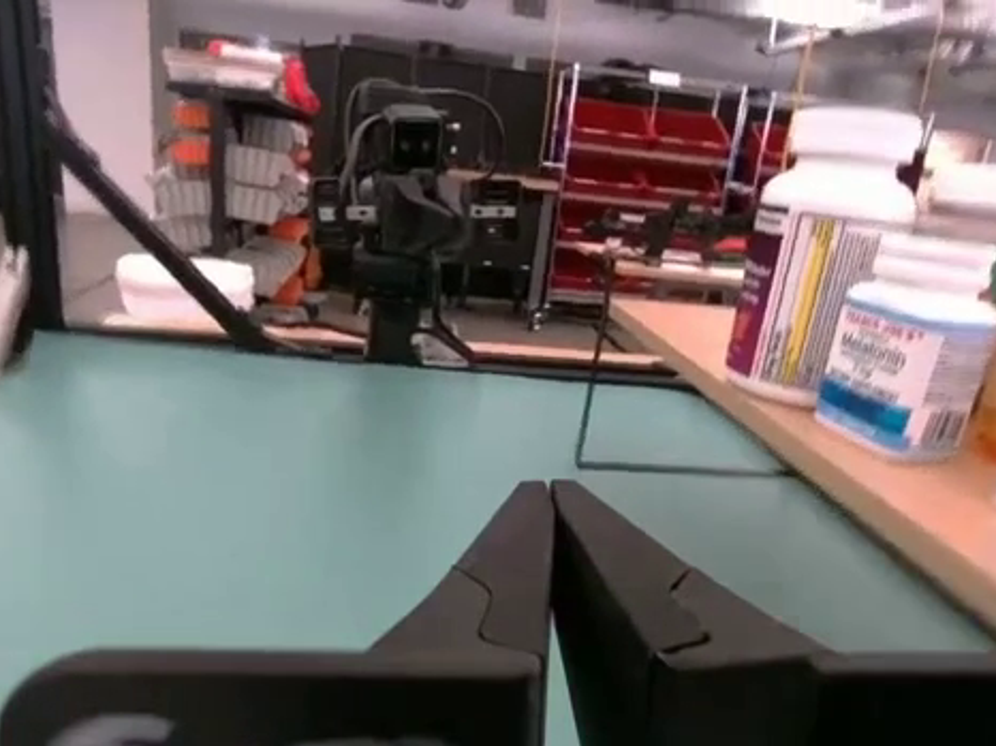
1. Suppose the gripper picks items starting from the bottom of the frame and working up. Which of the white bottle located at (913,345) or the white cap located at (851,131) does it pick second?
the white cap
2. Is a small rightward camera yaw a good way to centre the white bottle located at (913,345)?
yes
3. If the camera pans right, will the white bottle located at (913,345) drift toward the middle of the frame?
yes
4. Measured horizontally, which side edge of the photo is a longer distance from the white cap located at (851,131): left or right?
left
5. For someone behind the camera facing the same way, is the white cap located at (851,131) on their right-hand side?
yes
